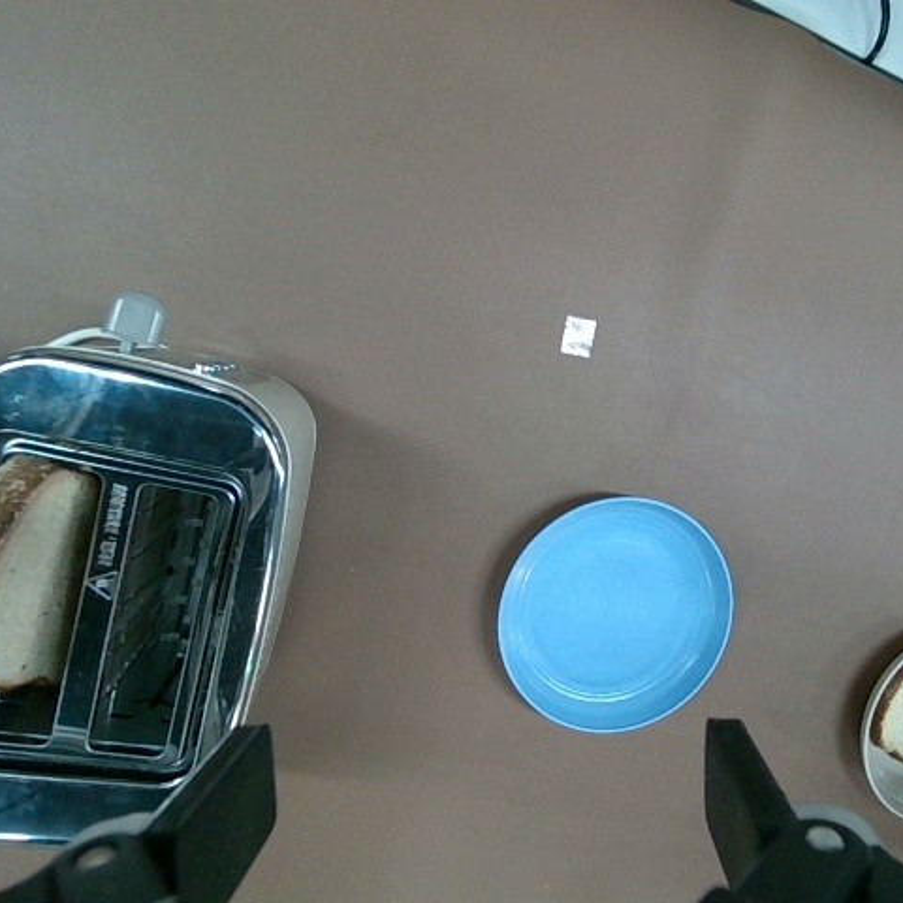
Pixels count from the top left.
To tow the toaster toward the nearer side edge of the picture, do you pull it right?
No
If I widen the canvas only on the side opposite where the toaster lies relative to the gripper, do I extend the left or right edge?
Right
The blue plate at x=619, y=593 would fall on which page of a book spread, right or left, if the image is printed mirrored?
Left
